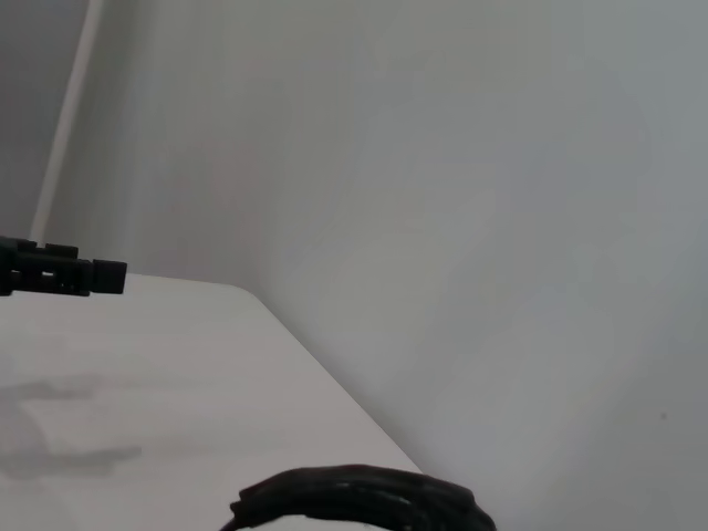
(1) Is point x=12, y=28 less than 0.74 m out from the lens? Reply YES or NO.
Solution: NO
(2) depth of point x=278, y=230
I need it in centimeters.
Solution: 76.2 cm
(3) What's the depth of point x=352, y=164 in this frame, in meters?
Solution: 0.678 m
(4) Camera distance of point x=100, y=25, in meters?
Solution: 1.297 m
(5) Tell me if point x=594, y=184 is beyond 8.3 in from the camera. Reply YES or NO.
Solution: YES
